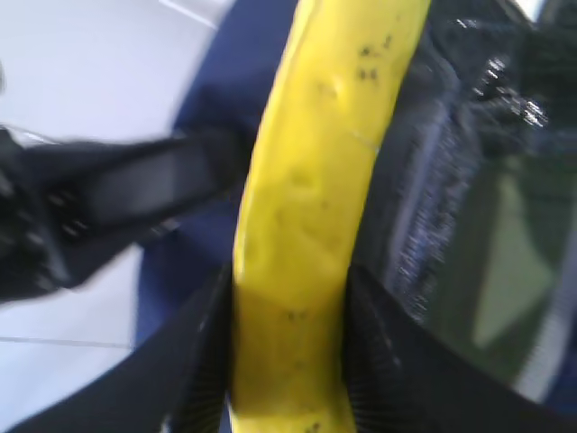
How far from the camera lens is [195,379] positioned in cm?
7.1

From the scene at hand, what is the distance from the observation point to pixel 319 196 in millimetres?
105

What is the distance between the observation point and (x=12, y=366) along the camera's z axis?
801 millimetres

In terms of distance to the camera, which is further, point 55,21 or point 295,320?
point 55,21

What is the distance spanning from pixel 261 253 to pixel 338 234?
0.019m

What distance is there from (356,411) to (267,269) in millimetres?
38

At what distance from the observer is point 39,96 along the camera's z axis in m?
0.736

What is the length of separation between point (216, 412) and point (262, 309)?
23 mm

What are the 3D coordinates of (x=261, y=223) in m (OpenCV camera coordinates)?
(-0.007, 0.005, 0.104)

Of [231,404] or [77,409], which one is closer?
[77,409]

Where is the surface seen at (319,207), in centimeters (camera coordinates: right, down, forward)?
(0.7, 0.2, 10.5)

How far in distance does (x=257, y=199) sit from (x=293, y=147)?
15mm

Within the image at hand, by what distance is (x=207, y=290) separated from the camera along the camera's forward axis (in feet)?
0.326

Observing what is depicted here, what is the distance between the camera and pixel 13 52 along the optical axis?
0.714 m

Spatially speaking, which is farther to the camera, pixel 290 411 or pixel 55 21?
pixel 55 21

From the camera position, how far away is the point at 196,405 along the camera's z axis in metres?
0.072

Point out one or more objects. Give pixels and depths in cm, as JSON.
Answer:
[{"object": "yellow banana", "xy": [315, 172], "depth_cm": 10.4}]

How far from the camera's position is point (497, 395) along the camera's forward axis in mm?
64
